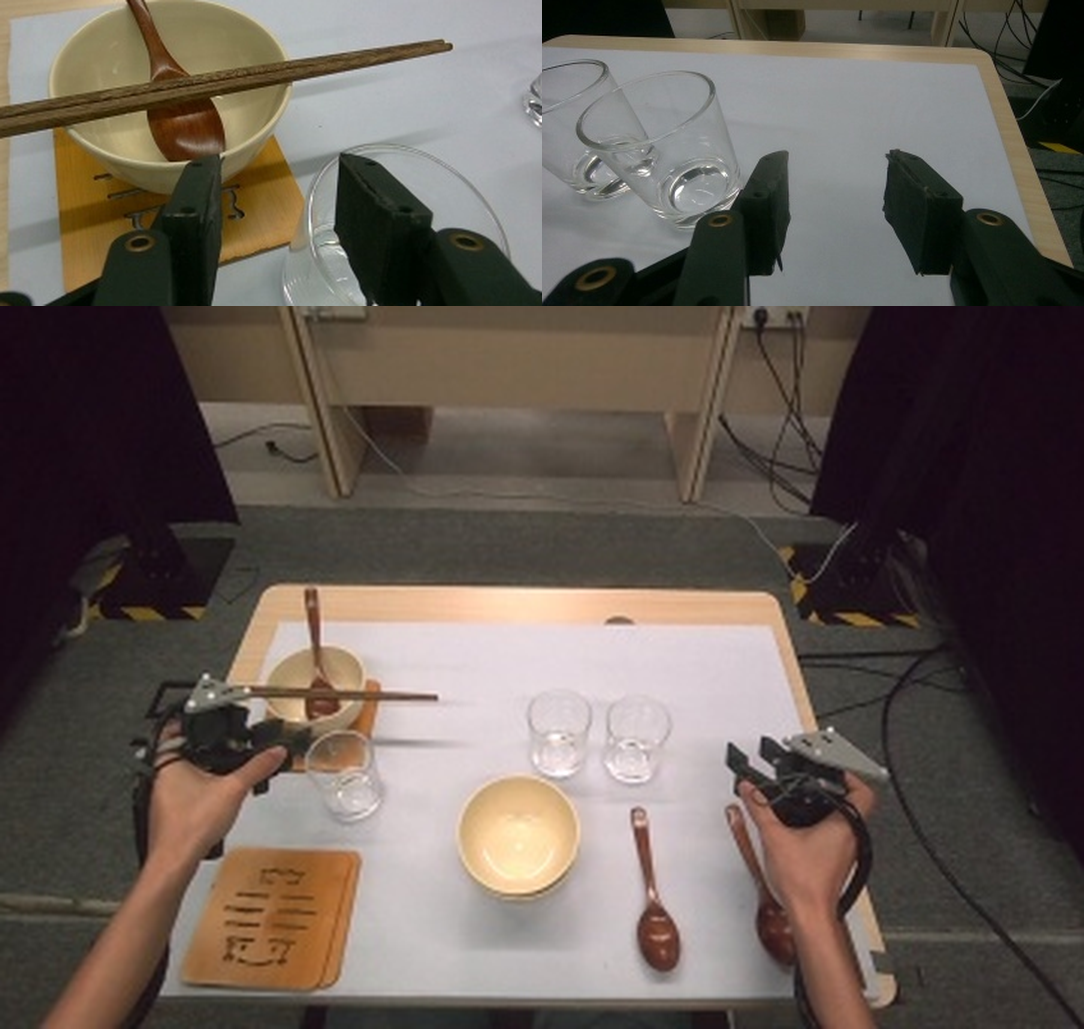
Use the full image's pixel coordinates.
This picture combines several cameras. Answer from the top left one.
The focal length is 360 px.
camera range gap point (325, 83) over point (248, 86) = 113 millimetres
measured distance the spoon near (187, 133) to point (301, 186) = 80 millimetres
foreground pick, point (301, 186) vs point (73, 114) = point (73, 114)
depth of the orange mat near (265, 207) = 216 millimetres
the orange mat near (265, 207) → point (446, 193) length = 100 millimetres
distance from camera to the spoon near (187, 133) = 202 millimetres
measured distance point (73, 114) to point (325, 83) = 192 millimetres
